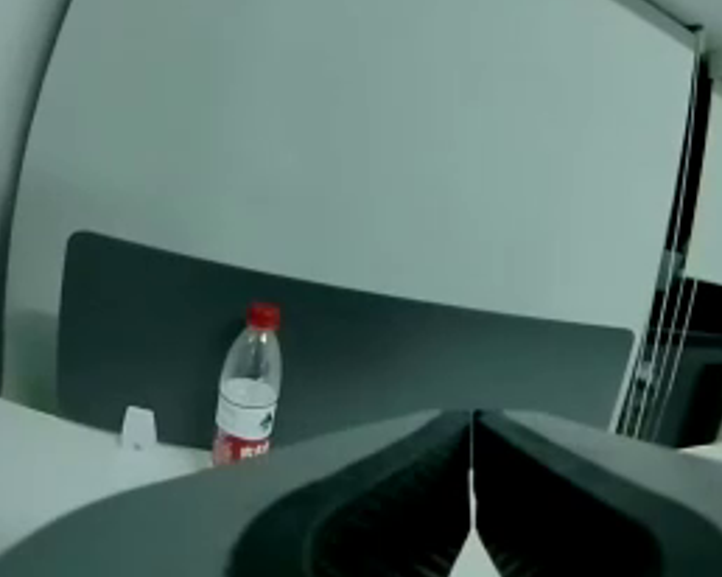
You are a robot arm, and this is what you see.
Input: Are the camera and point (538, 149) more than 1000 mm apart?
Output: nope
Input: Let me know the depth of point (516, 63). Tell me briefly.
Output: Approximately 702 mm.
Input: From this vantage point, how far off is point (656, 393)? Answer in a sentence.
Output: I'd say 998 mm.
Input: Where along the depth axis is point (317, 203), counting from the camera? Tell me briefly.
Output: About 705 mm.
Input: Find the depth of point (533, 127). Tell me briefly.
Output: Roughly 729 mm from the viewpoint.
